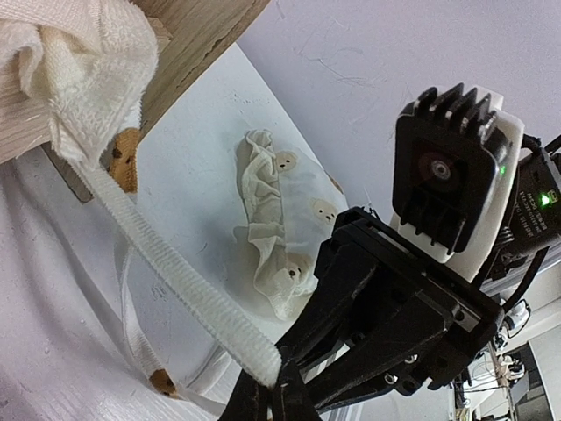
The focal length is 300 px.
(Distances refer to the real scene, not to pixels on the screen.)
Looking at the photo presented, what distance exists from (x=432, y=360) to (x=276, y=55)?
1.938ft

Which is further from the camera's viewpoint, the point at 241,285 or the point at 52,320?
the point at 241,285

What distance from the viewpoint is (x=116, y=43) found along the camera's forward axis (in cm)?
6.0

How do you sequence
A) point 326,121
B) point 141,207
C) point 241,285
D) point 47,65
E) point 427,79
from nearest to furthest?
point 47,65 < point 141,207 < point 241,285 < point 427,79 < point 326,121

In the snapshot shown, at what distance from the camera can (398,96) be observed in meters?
0.507

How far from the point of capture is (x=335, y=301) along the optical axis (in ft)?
0.379

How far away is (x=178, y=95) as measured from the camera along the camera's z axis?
118mm

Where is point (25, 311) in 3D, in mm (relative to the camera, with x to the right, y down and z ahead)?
(-126, 54, 109)

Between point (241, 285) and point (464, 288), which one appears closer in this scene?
point (464, 288)

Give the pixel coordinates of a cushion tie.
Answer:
(176,279)

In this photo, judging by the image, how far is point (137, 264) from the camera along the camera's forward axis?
180 mm

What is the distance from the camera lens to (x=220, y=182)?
292 mm

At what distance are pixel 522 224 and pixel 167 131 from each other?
0.944ft

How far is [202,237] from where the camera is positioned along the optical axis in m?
0.239

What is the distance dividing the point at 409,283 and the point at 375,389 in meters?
0.057

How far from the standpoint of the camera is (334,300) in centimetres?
11.6

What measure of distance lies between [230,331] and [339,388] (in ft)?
0.168

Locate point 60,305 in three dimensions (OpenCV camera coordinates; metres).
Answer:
(-0.114, 0.054, 0.127)
